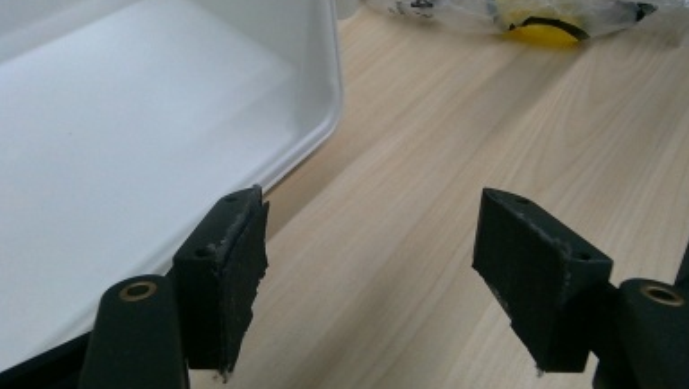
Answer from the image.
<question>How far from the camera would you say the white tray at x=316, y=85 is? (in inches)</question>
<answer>Somewhere near 6.9 inches.</answer>
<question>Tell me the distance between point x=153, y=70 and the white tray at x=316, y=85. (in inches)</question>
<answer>Close to 4.5 inches.</answer>
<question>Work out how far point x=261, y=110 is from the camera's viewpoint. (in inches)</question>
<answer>Approximately 8.5 inches.</answer>
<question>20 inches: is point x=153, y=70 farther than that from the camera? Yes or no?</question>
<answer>no</answer>
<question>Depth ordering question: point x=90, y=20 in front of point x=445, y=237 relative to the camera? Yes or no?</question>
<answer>no</answer>
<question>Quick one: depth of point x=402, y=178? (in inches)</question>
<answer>Approximately 7.9 inches.</answer>
